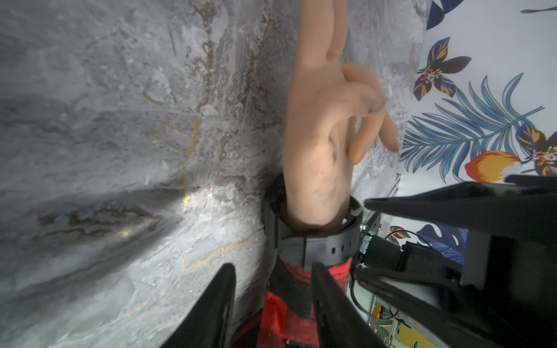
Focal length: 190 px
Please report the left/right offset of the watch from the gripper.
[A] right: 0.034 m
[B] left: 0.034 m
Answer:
[A] right: 0.034 m
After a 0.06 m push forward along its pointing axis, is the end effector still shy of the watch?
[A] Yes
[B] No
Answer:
[B] No
